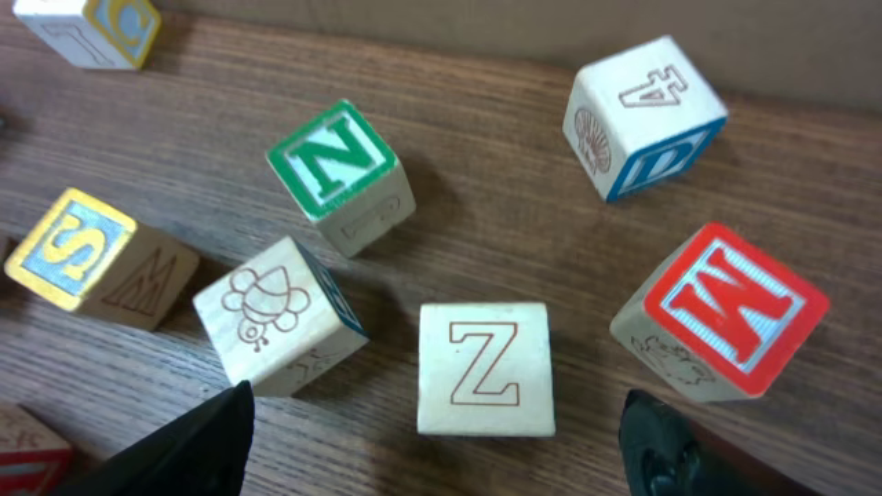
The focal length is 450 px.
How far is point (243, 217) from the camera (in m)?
0.161
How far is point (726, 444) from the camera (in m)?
0.069
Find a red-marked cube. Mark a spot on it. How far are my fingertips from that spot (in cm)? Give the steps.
Where the fingertips would meet: pixel (435, 411), depth ~ 9.5 cm
Red-marked cube: pixel (718, 318), depth ~ 10.0 cm
Forward = object depth - fingertip depth = 10.0 - 9.5 = 0.5 cm
Right of the fingertips ~ 6.4 cm
Down from the fingertips ~ -1.9 cm
Distance = sqrt(forward**2 + right**2 + down**2) = sqrt(0.5**2 + 6.4**2 + (-1.9)**2) = 6.7 cm
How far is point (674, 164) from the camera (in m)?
0.138
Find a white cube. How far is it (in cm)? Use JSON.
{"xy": [644, 119], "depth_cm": 12.4}
